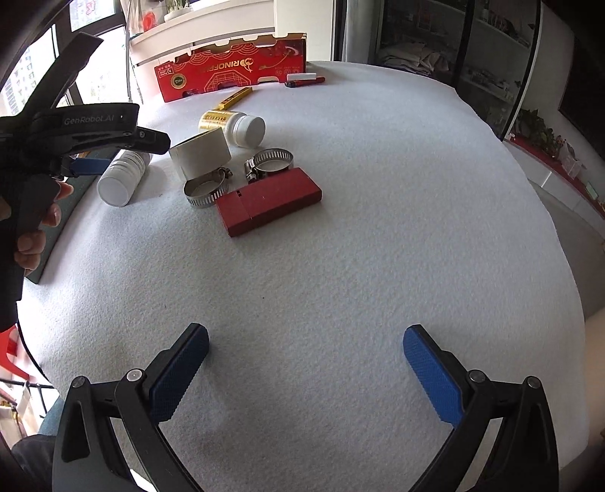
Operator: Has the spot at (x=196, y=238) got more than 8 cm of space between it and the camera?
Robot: yes
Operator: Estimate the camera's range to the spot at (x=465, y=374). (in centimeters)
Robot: 6.2 cm
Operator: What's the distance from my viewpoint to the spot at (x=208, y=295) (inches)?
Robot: 4.9 in
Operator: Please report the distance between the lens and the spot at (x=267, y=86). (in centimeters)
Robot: 31.7 cm
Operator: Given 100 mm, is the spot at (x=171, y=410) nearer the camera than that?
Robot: yes
